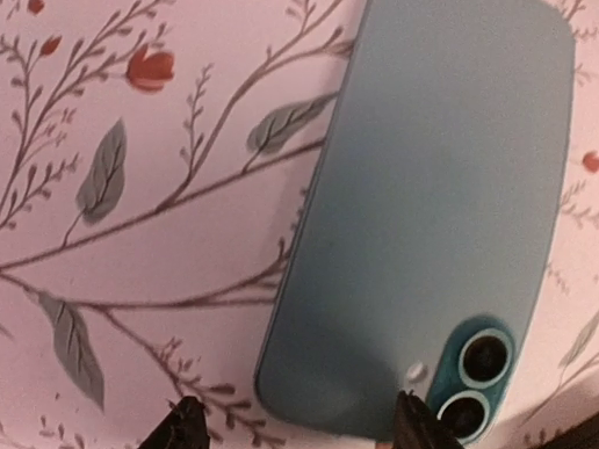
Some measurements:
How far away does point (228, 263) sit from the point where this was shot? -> about 10.5 cm
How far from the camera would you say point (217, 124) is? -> about 10.6 cm
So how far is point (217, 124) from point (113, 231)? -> about 4.3 cm
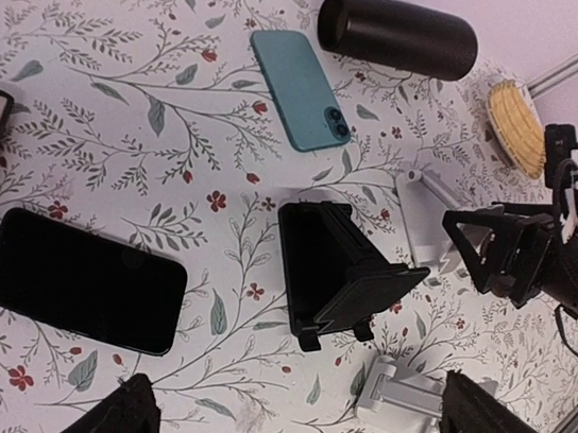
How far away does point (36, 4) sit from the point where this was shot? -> about 25.7 cm
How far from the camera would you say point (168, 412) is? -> about 22.8 cm
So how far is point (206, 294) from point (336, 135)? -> about 19.8 cm
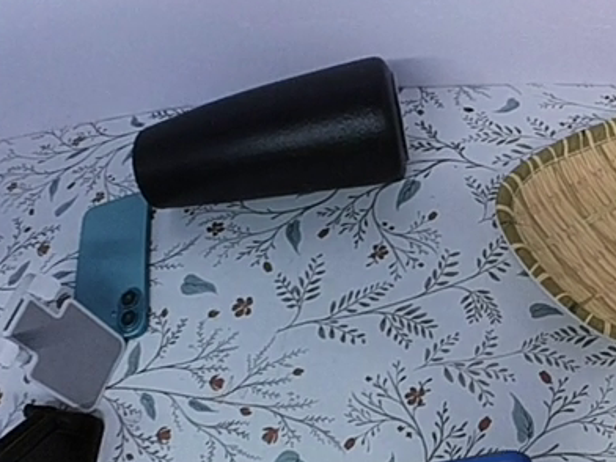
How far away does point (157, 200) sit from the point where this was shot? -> about 42.8 cm
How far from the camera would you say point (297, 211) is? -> about 43.2 cm
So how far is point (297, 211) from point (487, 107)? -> about 19.6 cm
